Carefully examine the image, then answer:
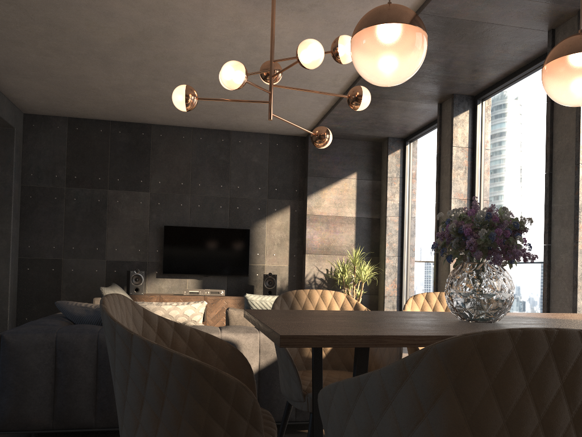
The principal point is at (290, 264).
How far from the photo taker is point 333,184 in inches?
306

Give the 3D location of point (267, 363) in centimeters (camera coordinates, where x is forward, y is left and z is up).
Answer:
(276, 13, -54)

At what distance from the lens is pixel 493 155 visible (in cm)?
546

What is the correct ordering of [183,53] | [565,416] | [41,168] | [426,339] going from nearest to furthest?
[565,416]
[426,339]
[183,53]
[41,168]

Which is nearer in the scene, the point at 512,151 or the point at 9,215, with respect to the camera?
the point at 512,151

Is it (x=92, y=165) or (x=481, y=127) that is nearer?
(x=481, y=127)

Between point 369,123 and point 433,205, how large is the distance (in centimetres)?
144

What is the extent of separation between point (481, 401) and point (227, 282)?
6.95 metres

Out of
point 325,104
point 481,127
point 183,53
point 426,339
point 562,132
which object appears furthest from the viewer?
point 325,104

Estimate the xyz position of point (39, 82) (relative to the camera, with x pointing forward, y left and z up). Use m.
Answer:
(5.89, 2.95, 2.13)

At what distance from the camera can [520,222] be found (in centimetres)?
160

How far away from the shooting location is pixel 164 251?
24.2ft

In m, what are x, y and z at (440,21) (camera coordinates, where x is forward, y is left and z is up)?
(4.13, -1.23, 1.99)

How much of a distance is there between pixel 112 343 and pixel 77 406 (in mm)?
1490

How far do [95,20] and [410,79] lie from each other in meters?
3.14

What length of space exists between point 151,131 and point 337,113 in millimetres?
2813

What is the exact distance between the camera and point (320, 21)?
14.0ft

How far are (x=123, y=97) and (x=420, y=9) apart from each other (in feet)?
12.8

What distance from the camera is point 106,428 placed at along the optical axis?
2610mm

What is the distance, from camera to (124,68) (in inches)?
213

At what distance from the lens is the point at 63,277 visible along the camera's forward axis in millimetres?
7159

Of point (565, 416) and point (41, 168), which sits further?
point (41, 168)

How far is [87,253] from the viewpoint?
723 centimetres
